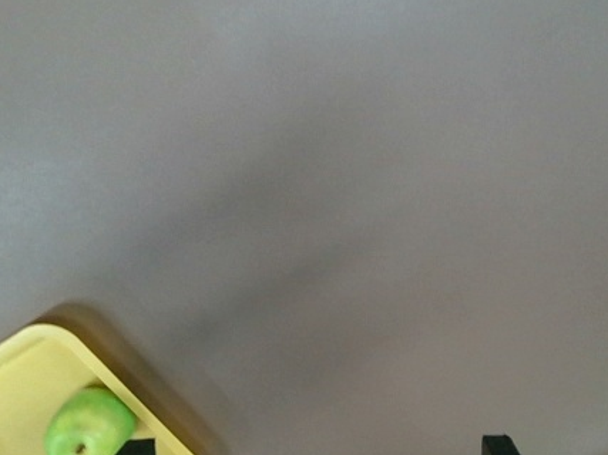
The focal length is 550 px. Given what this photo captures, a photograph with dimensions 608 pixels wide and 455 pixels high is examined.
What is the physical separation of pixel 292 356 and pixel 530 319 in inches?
9.90

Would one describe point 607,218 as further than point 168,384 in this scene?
No

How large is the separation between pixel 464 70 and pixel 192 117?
0.786 ft

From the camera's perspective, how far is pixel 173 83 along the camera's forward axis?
1.596 ft

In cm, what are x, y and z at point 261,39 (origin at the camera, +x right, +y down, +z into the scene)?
(-3.5, -15.7, 47.0)

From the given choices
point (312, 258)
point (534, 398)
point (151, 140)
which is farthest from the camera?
point (534, 398)

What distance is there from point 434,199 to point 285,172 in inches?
5.56

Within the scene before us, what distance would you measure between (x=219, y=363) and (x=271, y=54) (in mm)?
316

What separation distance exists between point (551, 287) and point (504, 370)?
10.6 cm

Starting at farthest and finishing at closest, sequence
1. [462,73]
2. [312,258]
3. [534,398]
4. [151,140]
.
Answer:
[534,398]
[312,258]
[151,140]
[462,73]

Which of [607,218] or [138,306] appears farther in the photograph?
[138,306]

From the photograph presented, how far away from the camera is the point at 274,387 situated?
1.949 feet

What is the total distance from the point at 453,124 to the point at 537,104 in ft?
0.250

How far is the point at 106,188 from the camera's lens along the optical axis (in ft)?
1.716

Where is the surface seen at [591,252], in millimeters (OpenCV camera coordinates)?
(285, 25, 521)

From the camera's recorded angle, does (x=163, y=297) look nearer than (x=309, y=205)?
No

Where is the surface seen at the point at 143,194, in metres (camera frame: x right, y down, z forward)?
(-0.146, -0.030, 0.523)

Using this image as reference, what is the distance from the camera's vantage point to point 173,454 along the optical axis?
0.621 m

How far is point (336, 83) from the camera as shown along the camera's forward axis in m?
0.479

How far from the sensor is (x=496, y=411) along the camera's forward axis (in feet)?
1.949

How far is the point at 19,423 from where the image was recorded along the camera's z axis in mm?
613

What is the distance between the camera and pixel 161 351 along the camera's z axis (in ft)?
1.913

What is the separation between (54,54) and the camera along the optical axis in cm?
48.3
